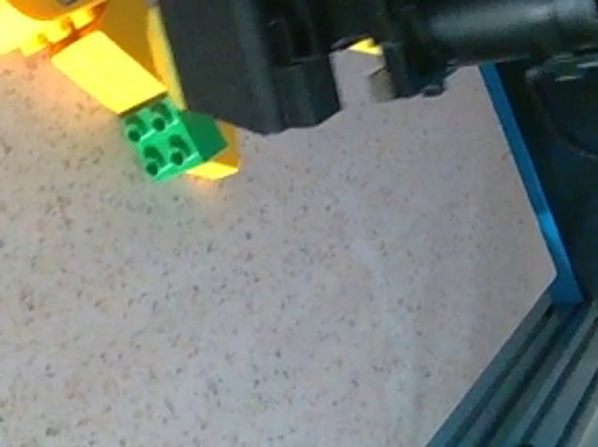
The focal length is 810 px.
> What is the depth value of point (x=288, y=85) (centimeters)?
about 24.3 centimeters
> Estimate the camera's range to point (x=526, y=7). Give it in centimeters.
about 22.8 centimeters
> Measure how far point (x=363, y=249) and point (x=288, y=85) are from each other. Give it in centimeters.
about 22.9 centimeters
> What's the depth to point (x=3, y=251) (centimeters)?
about 28.2 centimeters
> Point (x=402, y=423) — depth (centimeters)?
about 45.2 centimeters
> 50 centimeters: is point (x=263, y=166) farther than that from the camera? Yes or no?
no
